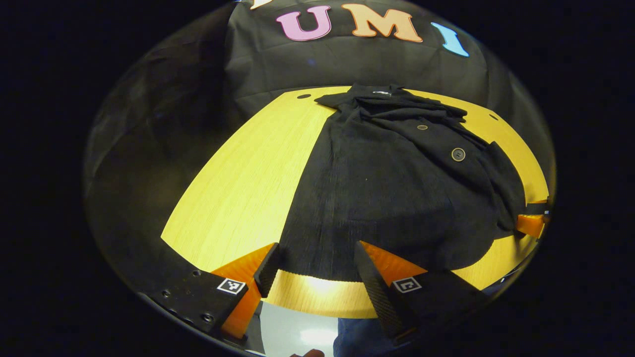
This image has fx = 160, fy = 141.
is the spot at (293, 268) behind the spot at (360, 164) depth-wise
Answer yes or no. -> No
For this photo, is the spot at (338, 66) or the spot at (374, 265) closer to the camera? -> The spot at (374, 265)
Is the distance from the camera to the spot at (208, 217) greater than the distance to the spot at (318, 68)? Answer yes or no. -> No
